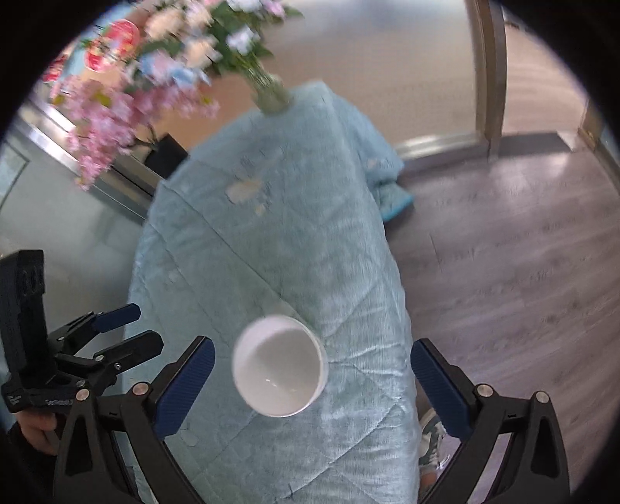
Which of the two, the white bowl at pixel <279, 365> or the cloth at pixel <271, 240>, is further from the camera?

the cloth

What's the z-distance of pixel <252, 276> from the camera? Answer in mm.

315 mm

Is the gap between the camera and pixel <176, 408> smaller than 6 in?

yes

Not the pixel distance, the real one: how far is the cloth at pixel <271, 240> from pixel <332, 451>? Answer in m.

0.273 m

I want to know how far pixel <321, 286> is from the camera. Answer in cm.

26.7 cm

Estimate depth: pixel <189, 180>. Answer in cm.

52.6 cm

